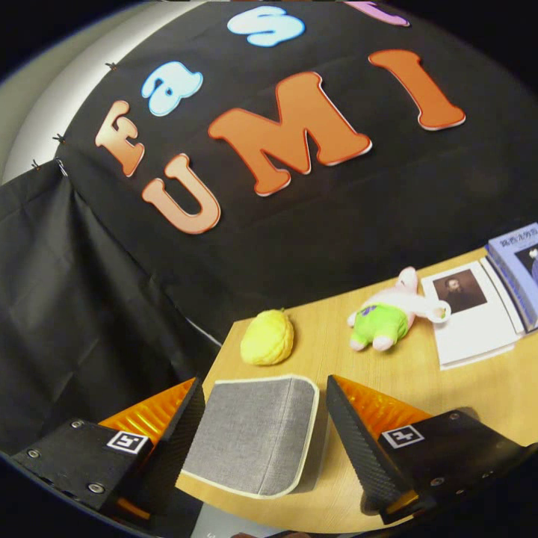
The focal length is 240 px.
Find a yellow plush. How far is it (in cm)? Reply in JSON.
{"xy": [267, 338], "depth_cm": 61.4}
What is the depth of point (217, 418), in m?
0.37
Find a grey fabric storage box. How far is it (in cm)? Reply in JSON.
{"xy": [253, 436], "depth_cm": 30.2}
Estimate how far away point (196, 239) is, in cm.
91.5
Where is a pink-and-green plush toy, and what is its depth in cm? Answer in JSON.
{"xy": [388, 314], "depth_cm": 44.1}
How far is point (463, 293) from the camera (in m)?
0.42
